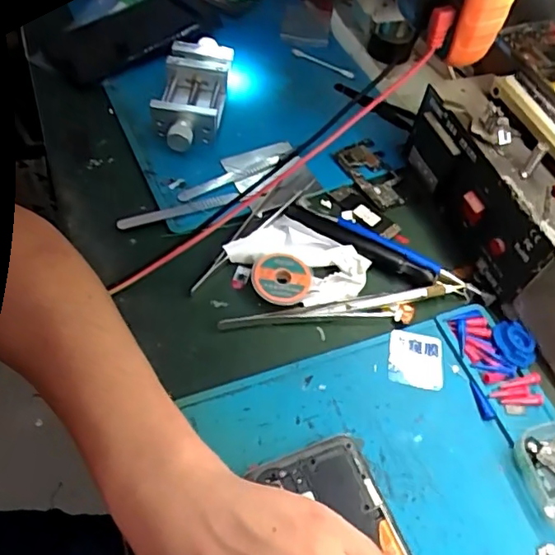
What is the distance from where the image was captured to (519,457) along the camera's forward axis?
0.345 metres

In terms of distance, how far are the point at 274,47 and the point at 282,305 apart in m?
0.317

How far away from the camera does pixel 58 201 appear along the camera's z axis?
43.7 cm

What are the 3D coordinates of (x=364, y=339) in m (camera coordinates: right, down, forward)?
(0.061, 0.044, 0.387)

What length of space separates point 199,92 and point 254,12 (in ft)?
0.418

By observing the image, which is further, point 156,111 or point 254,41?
point 254,41

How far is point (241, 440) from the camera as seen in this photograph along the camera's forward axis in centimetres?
33.8

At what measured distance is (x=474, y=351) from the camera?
38.7 centimetres

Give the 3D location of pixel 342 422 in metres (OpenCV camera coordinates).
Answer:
(0.041, 0.092, 0.351)

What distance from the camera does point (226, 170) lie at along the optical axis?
46.6 centimetres

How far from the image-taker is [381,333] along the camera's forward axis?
0.392m

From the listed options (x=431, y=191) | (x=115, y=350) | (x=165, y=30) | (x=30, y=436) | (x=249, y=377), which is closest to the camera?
(x=115, y=350)

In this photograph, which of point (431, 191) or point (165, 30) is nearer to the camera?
point (431, 191)

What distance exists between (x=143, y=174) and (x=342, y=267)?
183 mm

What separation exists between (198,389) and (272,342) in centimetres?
6.1

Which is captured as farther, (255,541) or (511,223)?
(511,223)

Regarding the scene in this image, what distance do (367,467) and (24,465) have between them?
3.005 ft

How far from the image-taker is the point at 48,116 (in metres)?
0.491

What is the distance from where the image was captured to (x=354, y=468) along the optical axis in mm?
327

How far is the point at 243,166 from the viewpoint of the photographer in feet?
1.528

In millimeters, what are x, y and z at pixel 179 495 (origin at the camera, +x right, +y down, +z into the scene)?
(-46, 103, 260)

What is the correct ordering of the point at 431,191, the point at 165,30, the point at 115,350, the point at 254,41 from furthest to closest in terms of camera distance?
the point at 165,30 > the point at 254,41 > the point at 431,191 > the point at 115,350

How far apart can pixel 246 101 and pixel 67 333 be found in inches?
12.68
